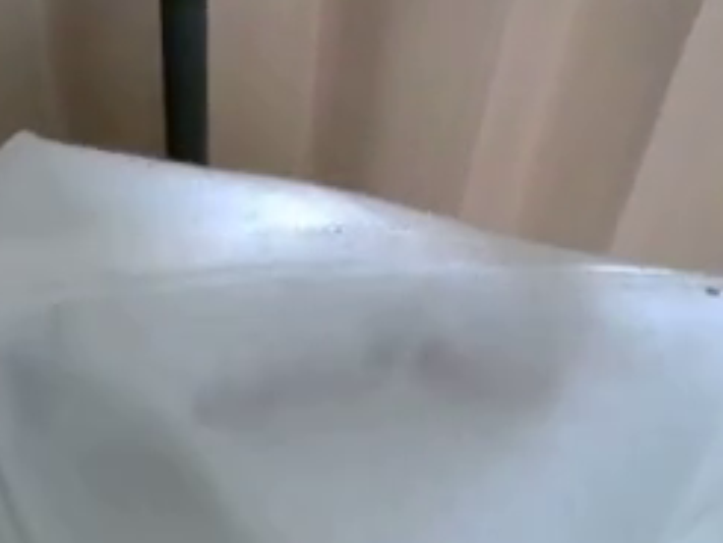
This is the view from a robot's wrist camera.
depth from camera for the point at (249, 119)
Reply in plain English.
It's 72.9 centimetres away.
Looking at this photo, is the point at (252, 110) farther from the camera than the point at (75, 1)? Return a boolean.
True
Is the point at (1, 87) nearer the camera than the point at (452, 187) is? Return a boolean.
True
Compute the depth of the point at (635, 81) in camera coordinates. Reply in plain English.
It's about 74.1 centimetres away.
